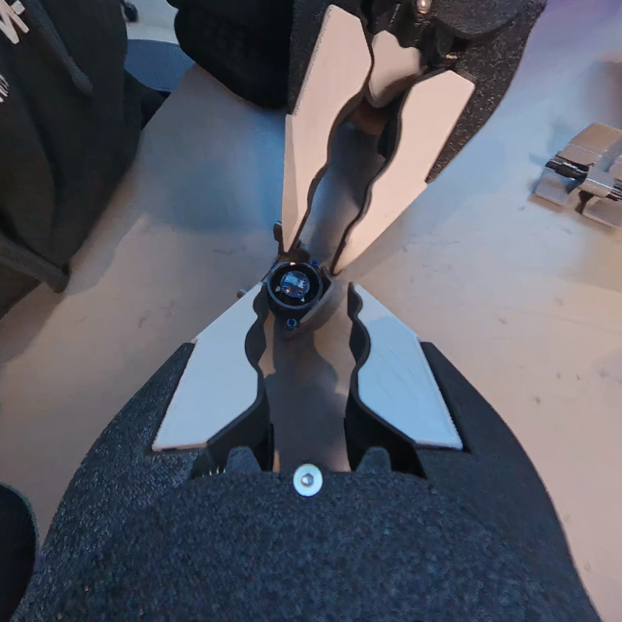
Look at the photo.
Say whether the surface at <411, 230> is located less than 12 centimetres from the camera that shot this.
No.
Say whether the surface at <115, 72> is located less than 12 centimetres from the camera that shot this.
No.
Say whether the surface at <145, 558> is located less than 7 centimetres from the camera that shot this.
Yes.
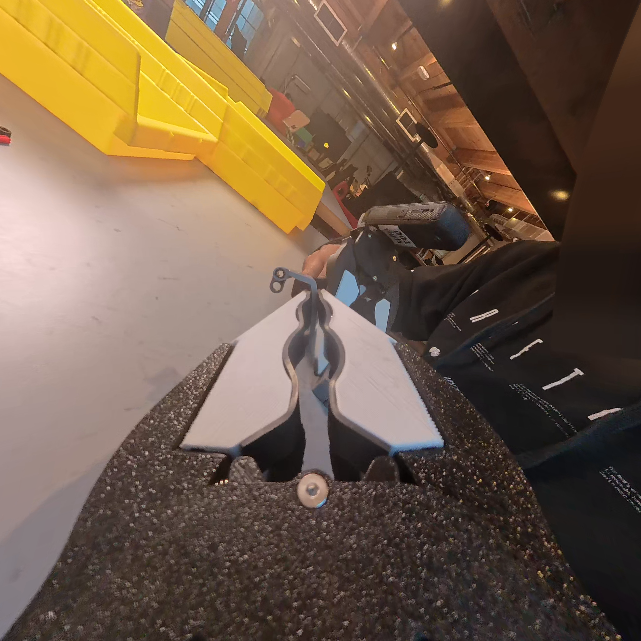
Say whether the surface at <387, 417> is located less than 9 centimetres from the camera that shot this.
Yes.
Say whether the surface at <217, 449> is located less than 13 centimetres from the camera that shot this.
Yes.
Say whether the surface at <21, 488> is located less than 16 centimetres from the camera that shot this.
Yes.
